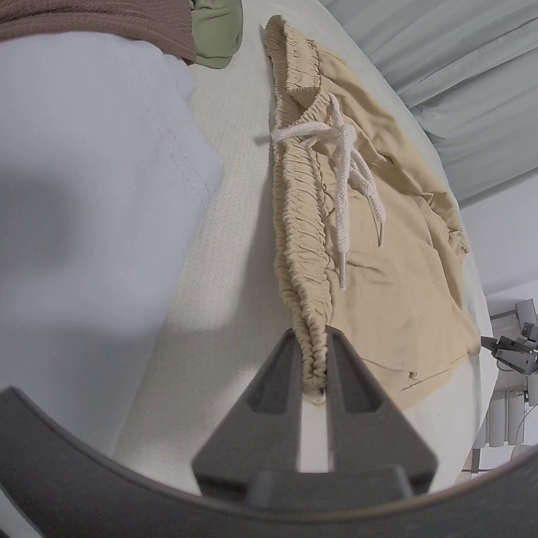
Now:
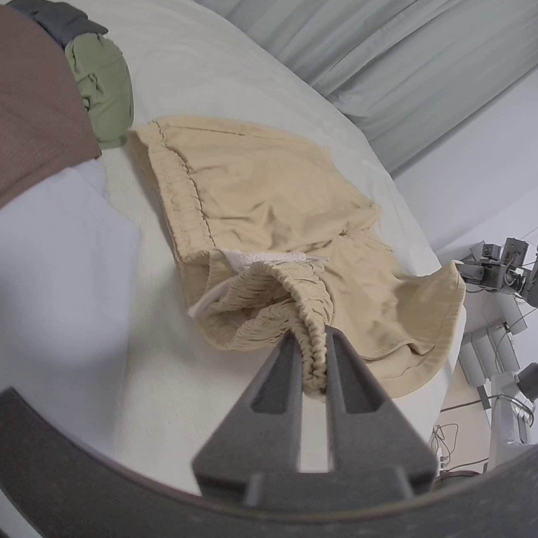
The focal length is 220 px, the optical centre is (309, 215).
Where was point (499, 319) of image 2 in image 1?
[521, 386]
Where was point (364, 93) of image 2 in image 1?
[449, 113]
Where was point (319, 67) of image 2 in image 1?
[409, 77]
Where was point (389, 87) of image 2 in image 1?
[476, 113]
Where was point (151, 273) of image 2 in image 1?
[224, 238]
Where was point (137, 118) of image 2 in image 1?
[243, 49]
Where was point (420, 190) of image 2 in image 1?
[480, 229]
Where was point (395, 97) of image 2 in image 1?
[479, 125]
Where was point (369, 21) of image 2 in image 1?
[467, 39]
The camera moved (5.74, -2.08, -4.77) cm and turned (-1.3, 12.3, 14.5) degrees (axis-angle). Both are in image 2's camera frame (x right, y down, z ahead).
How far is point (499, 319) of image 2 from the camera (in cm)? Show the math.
Same point in image 1: (521, 386)
Lens distortion: too large to triangulate
Estimated depth ≈ 185.0 cm
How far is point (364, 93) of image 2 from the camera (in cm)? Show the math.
Same point in image 1: (449, 113)
Lens distortion: too large to triangulate
Estimated depth ≈ 134.3 cm
